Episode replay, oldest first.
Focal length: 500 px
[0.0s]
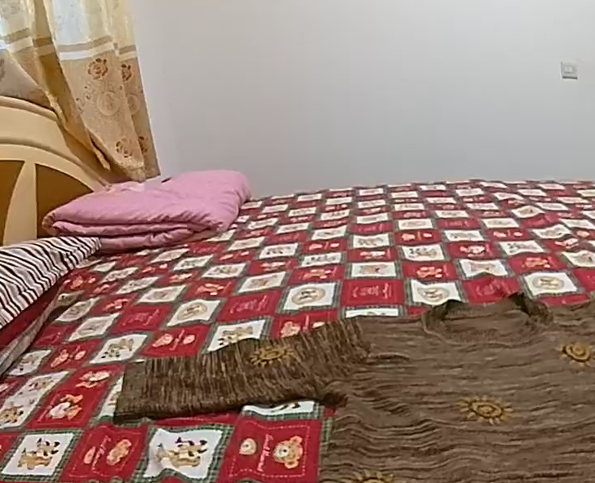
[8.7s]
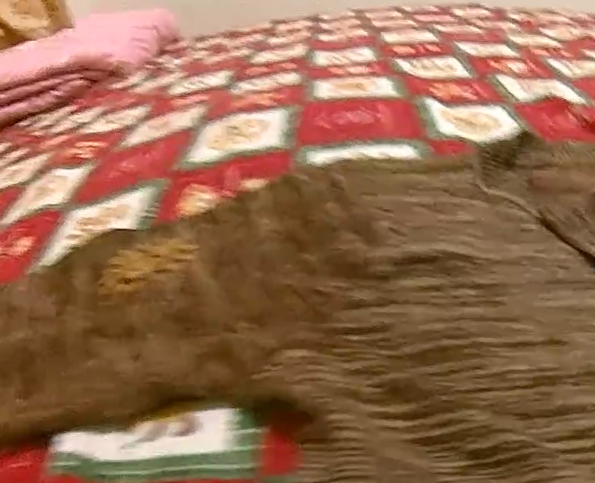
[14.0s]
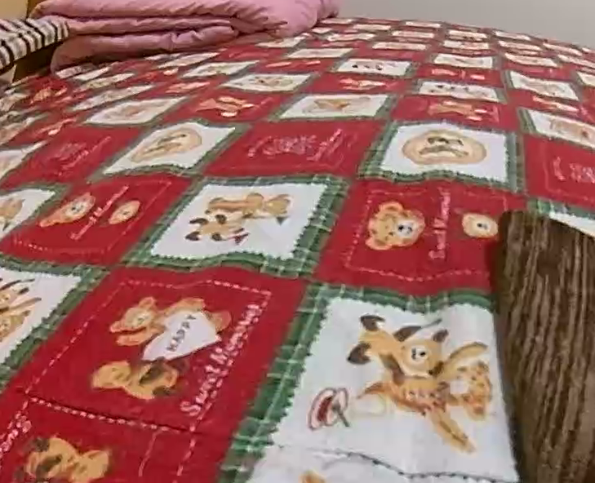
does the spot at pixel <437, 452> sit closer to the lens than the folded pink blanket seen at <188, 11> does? yep
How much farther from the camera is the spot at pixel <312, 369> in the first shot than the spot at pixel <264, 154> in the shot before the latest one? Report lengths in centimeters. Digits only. 18.0
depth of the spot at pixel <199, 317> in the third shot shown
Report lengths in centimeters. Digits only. 18.5
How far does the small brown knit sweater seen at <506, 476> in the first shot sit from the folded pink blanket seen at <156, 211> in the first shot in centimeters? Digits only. 110.1
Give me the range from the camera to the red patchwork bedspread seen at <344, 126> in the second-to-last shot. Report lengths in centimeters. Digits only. 39.3
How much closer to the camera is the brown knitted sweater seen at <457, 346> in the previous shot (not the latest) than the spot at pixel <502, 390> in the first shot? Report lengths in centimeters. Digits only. 28.7
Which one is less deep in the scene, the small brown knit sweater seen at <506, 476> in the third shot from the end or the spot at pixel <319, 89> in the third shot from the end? small brown knit sweater seen at <506, 476> in the third shot from the end
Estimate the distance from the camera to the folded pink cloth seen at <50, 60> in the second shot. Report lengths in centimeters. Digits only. 83.4
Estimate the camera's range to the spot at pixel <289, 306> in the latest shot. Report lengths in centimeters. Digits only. 18.7
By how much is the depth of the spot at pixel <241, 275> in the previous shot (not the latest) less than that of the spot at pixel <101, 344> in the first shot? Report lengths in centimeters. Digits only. 49.4
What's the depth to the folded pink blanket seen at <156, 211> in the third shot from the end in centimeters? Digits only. 126.3
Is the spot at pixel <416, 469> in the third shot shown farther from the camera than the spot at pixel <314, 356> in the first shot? nope
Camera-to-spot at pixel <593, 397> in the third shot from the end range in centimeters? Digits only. 41.3
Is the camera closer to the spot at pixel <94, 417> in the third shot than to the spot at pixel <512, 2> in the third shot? yep
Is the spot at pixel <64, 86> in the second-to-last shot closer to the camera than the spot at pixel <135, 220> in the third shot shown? nope
